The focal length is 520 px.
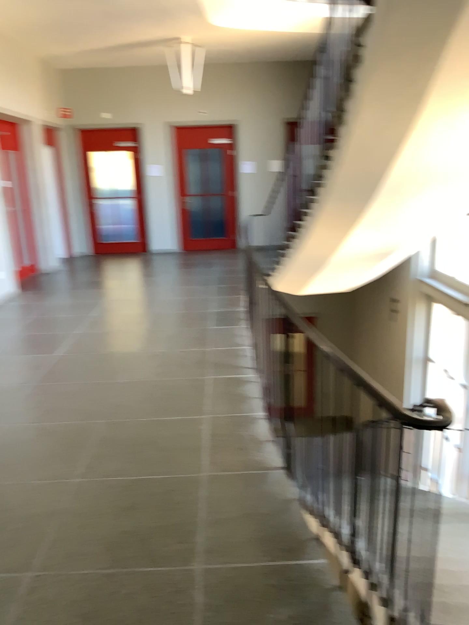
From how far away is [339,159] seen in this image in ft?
13.4

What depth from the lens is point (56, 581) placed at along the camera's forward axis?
6.83ft

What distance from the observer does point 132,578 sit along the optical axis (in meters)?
2.08

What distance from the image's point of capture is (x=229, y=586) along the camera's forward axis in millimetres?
2025

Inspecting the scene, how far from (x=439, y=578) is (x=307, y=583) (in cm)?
92

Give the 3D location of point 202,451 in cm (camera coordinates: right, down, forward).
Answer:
(-18, 84, 301)

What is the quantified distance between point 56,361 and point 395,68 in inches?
135

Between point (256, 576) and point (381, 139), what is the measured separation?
303 cm

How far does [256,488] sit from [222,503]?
207mm

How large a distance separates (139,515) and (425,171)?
3.32m

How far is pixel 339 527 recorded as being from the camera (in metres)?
3.72

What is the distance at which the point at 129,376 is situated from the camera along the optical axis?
4137 mm

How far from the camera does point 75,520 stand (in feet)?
8.00

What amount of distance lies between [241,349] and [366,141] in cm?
199

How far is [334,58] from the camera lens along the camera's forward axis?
3.41 m

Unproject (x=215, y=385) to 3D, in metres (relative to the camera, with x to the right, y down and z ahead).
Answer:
(-0.14, 0.60, 3.92)

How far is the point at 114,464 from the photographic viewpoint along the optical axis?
290cm

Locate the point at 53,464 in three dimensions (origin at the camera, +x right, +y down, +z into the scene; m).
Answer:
(-1.00, 0.88, 2.91)
